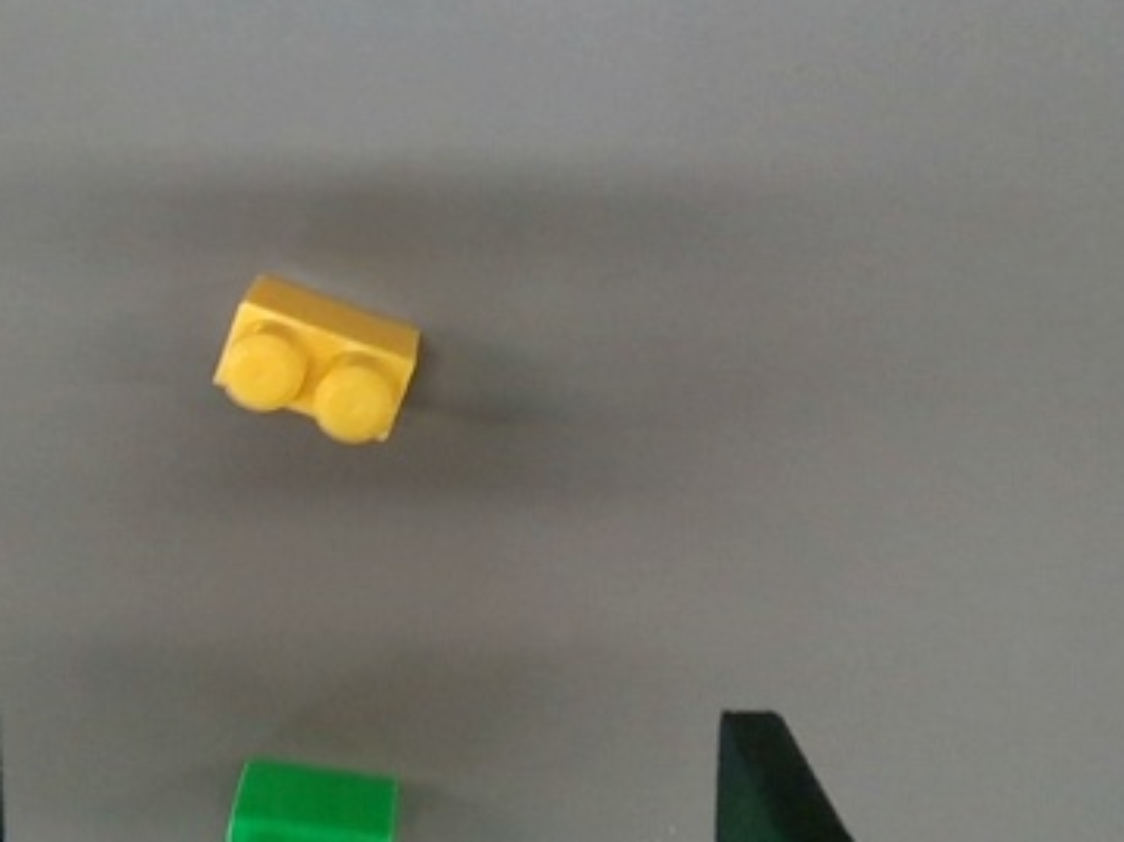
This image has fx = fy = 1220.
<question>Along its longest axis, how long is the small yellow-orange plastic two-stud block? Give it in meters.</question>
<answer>~0.063 m</answer>
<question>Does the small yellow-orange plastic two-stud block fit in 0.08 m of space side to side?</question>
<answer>Yep</answer>
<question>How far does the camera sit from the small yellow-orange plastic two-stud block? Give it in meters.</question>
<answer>~0.412 m</answer>
